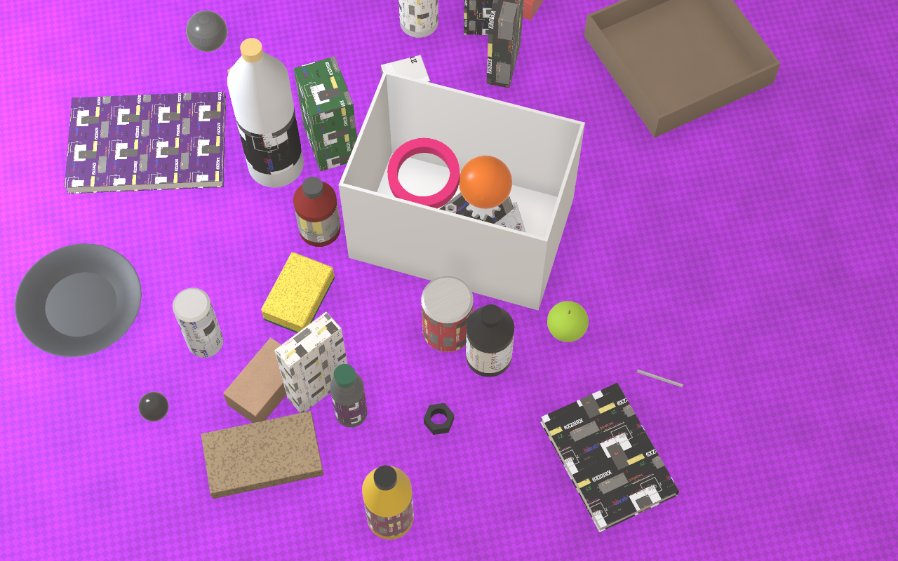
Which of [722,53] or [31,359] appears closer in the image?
[31,359]

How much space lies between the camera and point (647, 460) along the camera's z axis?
2021 millimetres

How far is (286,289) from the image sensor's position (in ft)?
6.980

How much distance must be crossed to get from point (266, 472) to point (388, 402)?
0.204 meters

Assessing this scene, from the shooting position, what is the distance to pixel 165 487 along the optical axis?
2028 mm

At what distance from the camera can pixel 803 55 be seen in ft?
7.722

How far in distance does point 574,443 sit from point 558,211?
0.329m

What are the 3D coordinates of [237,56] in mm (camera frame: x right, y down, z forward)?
(-347, -367, 2355)

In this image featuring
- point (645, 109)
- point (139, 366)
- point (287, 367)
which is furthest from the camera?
point (645, 109)

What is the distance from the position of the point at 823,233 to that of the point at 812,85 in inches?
10.77

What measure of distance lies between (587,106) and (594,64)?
0.082m

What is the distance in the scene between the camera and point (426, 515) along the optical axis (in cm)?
200.9

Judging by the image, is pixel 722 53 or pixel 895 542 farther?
pixel 722 53

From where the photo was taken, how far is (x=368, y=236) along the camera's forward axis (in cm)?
210.5

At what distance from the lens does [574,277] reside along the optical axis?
7.132 feet

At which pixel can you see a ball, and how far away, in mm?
[206, 31], 2304 mm

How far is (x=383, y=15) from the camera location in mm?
2391

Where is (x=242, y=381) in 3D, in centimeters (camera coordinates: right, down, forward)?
(-29.5, 14.4, 205.0)
